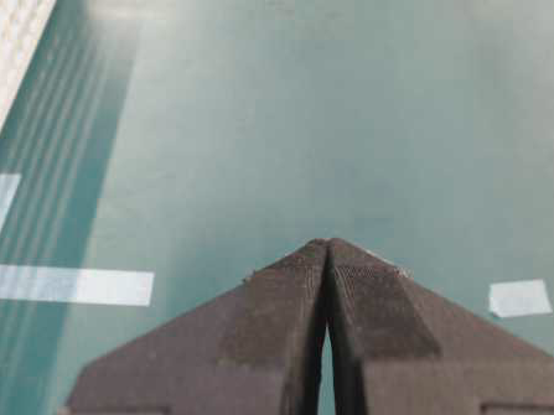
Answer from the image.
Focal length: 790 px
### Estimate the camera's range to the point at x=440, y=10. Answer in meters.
~0.499 metres.

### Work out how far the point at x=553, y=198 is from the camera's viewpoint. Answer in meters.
~0.379 metres.

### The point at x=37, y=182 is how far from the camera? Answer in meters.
~0.370 metres.

